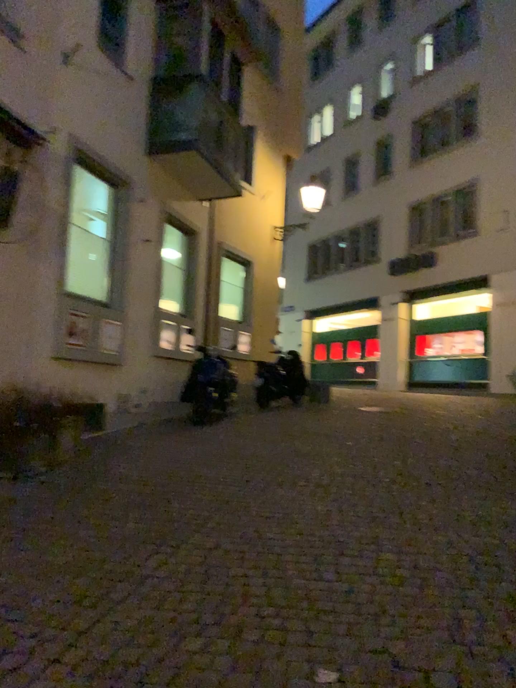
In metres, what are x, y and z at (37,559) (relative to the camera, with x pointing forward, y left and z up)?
(3.19, 1.22, -1.24)

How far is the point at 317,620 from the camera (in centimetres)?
252

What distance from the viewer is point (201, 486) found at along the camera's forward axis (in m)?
4.86

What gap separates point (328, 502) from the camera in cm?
436

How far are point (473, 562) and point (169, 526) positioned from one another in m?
1.90

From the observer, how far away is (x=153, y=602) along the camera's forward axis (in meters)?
2.74

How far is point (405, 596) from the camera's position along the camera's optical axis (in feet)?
8.99

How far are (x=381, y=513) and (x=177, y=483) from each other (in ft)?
5.88

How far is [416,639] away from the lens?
7.72 feet

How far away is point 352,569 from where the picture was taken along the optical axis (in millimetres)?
3074

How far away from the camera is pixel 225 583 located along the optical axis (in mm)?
2945

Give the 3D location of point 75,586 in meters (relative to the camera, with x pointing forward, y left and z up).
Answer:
(2.89, 0.92, -1.26)

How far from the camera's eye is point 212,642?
2.35 meters

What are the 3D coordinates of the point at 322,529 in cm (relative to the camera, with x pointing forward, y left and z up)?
(375, -43, -127)
